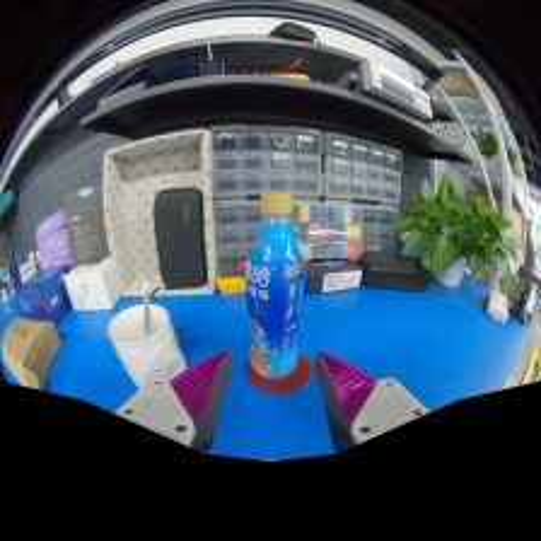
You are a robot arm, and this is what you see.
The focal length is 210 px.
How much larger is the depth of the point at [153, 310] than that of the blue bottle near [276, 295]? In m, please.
0.05
